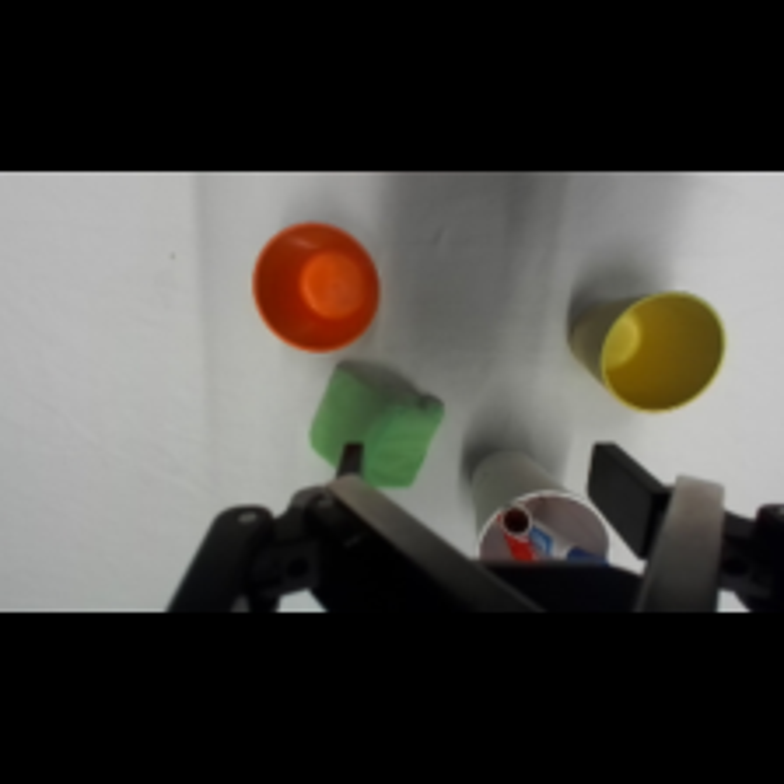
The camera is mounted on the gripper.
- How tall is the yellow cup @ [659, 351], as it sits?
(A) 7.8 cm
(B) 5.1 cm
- A
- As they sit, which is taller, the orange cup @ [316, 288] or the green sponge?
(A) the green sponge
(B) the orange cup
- B
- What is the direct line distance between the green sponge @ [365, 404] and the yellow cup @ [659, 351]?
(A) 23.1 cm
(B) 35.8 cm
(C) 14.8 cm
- A
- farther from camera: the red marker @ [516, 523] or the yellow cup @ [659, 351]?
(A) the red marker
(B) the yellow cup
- B
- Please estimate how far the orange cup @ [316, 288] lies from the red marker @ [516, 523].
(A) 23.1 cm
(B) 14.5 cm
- A
